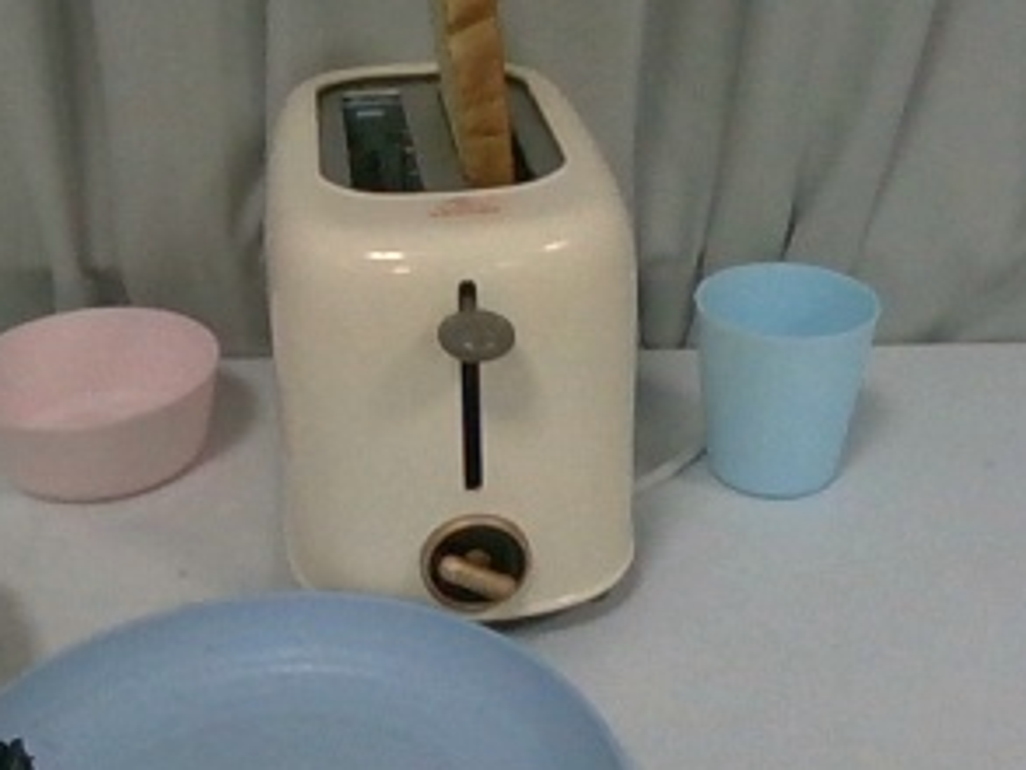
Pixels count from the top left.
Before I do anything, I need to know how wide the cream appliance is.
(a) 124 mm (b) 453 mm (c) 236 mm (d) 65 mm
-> a
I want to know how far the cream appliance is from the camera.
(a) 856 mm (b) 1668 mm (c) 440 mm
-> c
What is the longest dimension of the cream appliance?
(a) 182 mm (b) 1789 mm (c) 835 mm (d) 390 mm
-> a
